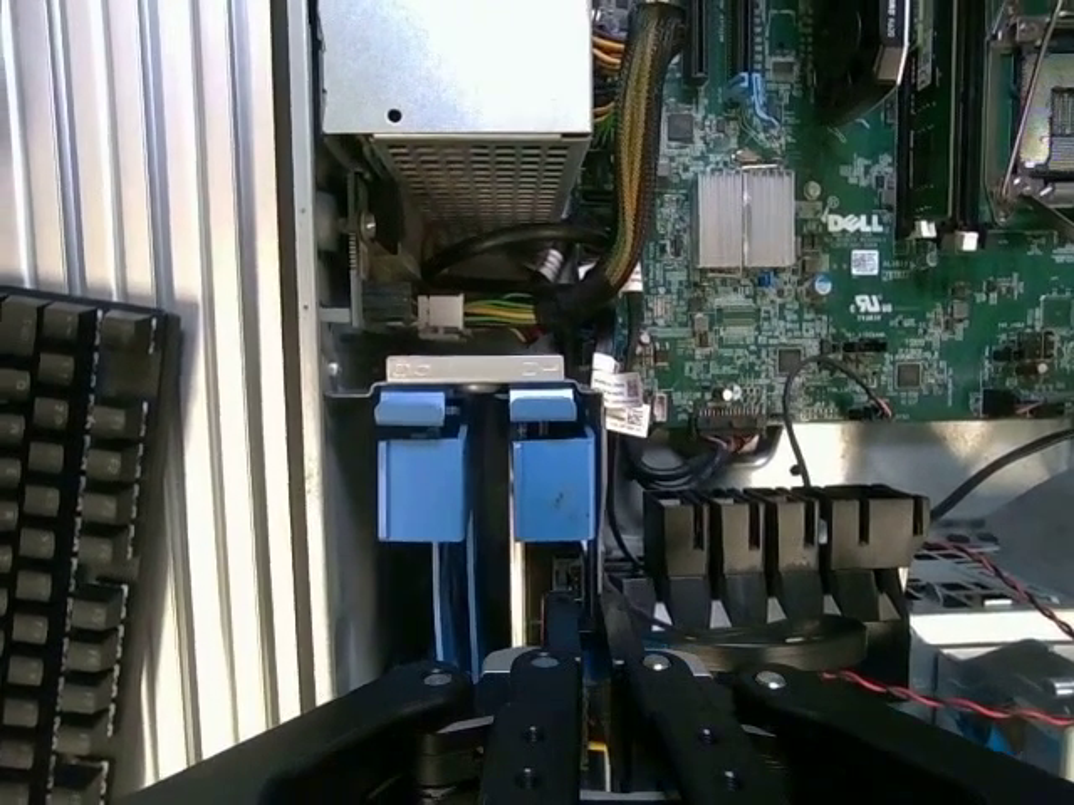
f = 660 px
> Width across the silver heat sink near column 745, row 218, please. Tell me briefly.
Somewhere near 4.6 cm.
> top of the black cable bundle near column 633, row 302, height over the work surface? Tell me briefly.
It reaches 8.4 cm.
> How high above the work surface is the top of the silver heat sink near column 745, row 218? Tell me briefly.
Its top is 4.4 cm up.
